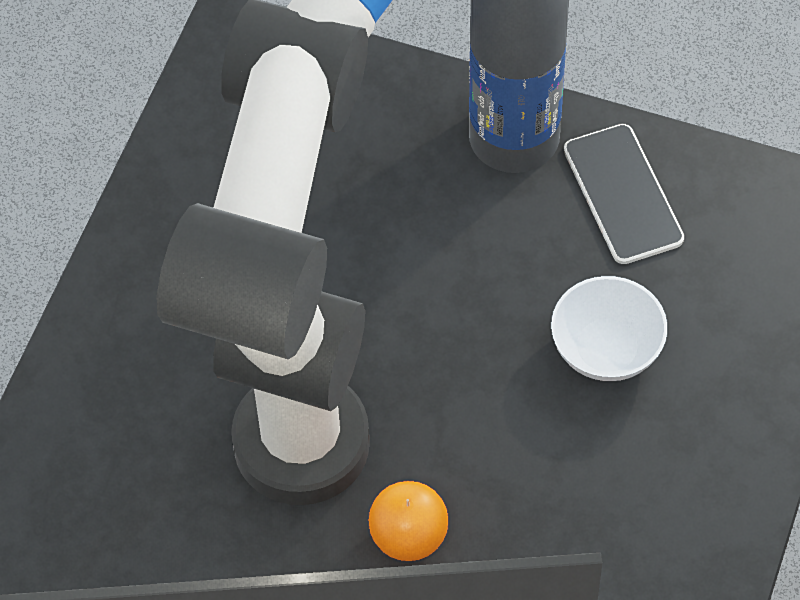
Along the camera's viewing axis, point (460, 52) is 3.45 meters out.
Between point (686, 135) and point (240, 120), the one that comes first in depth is point (240, 120).
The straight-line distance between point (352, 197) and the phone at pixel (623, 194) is 0.26 meters.
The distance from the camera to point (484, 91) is 2.29 meters.
